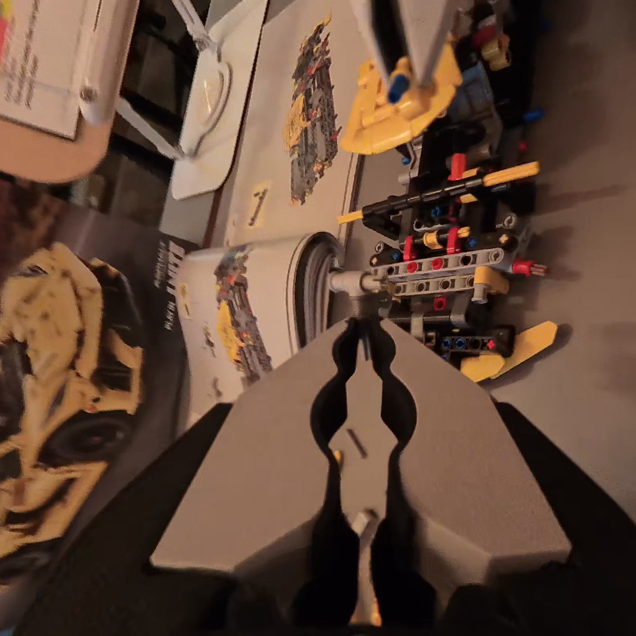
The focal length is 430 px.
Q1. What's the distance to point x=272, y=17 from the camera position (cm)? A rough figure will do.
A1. 49 centimeters

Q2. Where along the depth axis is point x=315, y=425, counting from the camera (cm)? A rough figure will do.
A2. 9 centimeters

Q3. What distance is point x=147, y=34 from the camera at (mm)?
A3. 2354 millimeters

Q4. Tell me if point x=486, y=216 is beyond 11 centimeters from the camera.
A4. yes

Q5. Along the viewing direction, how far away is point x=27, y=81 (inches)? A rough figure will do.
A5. 16 inches

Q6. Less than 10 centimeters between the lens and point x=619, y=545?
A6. yes

